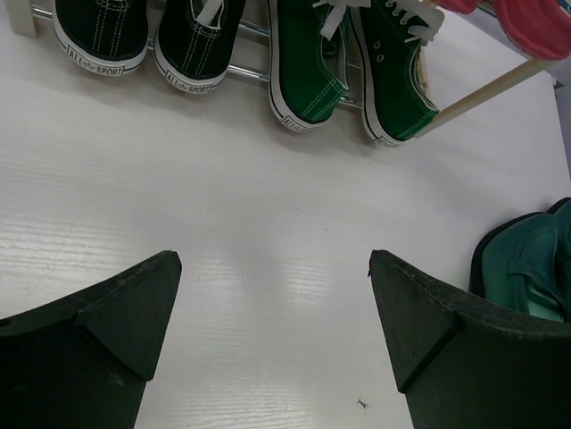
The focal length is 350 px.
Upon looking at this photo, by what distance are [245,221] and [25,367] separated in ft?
0.916

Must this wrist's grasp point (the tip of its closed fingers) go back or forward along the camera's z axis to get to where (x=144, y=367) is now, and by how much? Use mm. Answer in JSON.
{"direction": "back", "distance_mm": 35}

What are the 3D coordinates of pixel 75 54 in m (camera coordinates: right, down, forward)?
(-0.157, -0.122, 0.255)

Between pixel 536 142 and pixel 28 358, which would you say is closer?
pixel 28 358

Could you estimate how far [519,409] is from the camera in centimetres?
6.0

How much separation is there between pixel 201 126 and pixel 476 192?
42.1 centimetres

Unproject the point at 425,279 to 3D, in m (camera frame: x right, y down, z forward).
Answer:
(0.042, 0.018, 0.106)

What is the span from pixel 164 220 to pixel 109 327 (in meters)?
0.223

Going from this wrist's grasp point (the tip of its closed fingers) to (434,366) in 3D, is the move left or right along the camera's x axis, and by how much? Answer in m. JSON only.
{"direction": "right", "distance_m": 0.043}

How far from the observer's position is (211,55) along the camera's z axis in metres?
0.274

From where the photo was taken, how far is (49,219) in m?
0.265

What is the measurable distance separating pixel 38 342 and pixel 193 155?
0.921ft

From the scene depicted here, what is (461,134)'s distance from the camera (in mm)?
543

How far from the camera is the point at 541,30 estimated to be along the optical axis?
0.808 ft

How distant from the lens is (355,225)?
0.404m

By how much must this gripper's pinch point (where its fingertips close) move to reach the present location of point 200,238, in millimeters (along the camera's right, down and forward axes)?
(-74, 1, 168)

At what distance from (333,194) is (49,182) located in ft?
0.888

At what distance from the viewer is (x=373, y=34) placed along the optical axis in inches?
15.71

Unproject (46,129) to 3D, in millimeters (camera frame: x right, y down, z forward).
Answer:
(-194, -73, 278)

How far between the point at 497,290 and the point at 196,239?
14.67 inches

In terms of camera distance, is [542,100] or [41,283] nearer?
[41,283]

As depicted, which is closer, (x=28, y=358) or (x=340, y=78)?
(x=28, y=358)

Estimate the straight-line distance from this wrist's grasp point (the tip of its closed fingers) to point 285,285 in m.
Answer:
0.203

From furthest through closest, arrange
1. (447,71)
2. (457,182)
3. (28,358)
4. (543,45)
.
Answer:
(447,71), (457,182), (543,45), (28,358)

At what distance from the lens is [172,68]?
0.280 metres

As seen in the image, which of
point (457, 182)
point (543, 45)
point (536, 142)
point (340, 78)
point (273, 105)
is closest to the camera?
point (543, 45)

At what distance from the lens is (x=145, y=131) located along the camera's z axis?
31.5 cm
